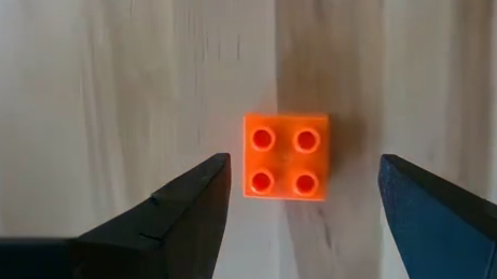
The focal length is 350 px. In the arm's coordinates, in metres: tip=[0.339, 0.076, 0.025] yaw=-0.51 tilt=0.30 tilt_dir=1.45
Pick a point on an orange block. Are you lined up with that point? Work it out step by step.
Orange block: at (286, 155)
Where the gripper would land: (313, 159)
Offset right in the picture ≈ -0.010 m
Offset up in the picture ≈ 0.001 m
Picture right, in the arm's axes = (cos(yaw), sin(yaw)) = (cos(-0.51), sin(-0.51)) = (0.873, -0.488)
Picture up, in the arm's axes = (-sin(yaw), cos(yaw)) = (0.488, 0.873)
Move = offset right × picture right + offset up × picture up = -0.010 × (0.873, -0.488) + 0.001 × (0.488, 0.873) = (-0.008, 0.006) m
Target = tip + move = (0.339, 0.076) + (-0.008, 0.006) = (0.331, 0.082) m
Length of the move = √((-0.008)² + 0.006²) = 0.010 m
Lined up (within 0.02 m)? 0.010 < 0.02, so yes
